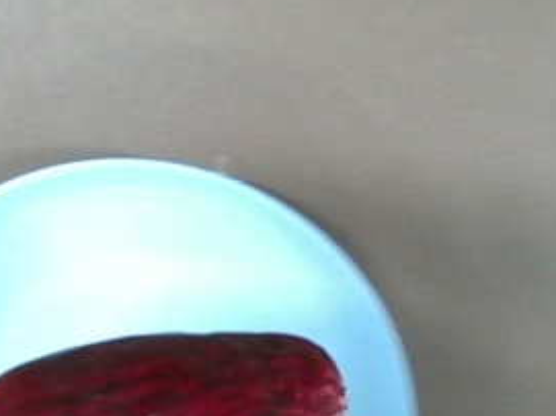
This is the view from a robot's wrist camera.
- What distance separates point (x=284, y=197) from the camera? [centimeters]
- 29.2 cm.
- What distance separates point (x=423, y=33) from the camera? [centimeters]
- 28.9 cm.
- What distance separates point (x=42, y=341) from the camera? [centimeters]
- 28.3 cm.
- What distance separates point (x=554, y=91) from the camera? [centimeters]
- 29.5 cm.
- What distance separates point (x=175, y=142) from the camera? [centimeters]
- 28.6 cm.
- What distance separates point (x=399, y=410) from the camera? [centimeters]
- 27.9 cm.
